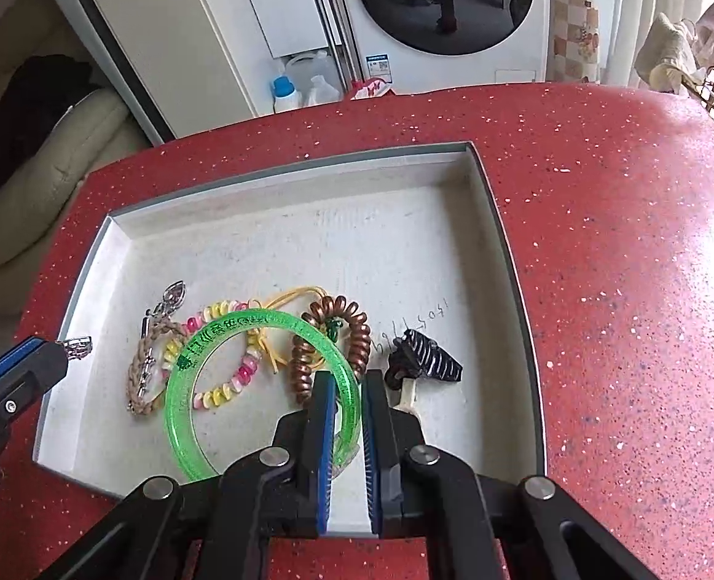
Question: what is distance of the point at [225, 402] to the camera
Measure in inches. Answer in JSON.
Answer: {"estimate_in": 7.8}

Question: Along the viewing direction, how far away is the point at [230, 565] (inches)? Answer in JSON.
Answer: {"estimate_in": 1.8}

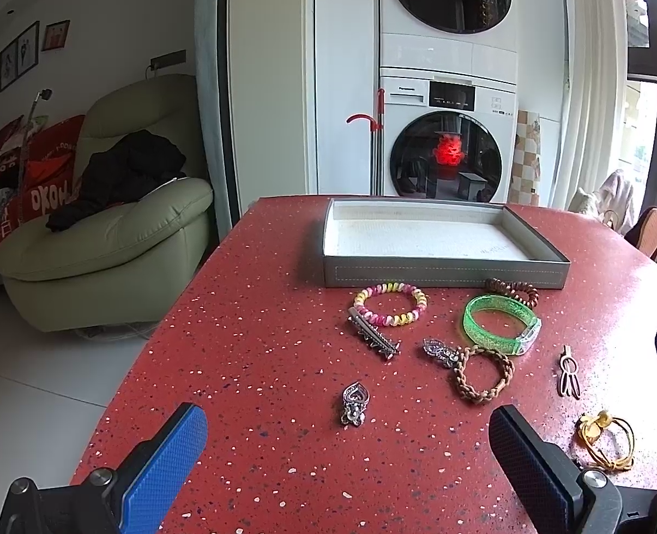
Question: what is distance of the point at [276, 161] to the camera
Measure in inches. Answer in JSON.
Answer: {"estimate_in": 44.7}

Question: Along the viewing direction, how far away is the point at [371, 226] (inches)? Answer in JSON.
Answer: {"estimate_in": 19.8}

